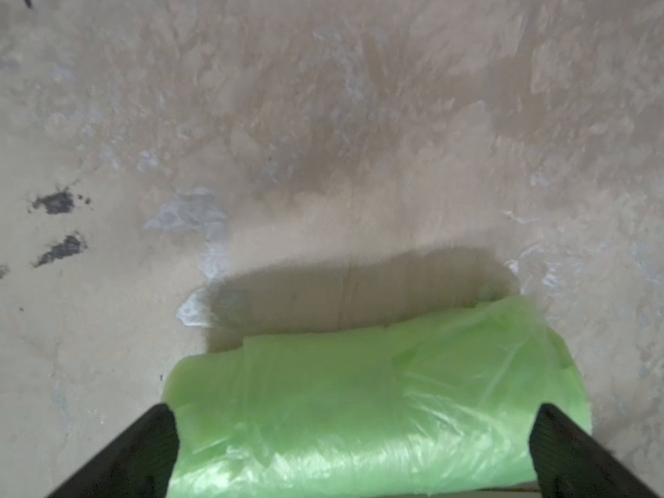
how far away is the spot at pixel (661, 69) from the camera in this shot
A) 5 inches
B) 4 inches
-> A
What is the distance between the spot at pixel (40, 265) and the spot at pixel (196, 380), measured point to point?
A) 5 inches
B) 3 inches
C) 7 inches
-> B
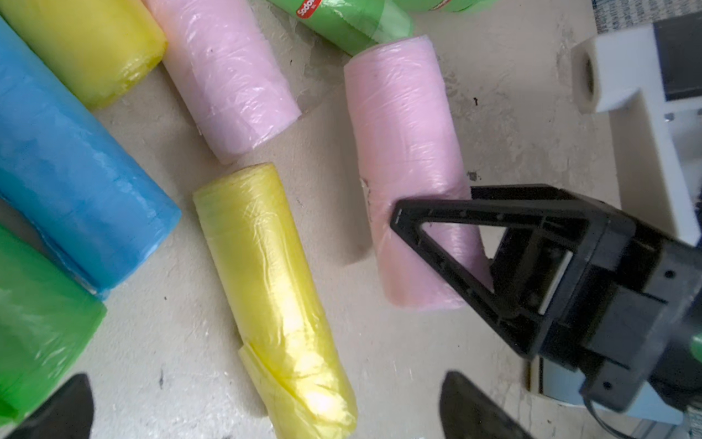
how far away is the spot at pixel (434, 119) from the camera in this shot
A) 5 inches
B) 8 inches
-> B
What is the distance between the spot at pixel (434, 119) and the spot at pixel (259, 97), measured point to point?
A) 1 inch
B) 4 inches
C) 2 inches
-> B
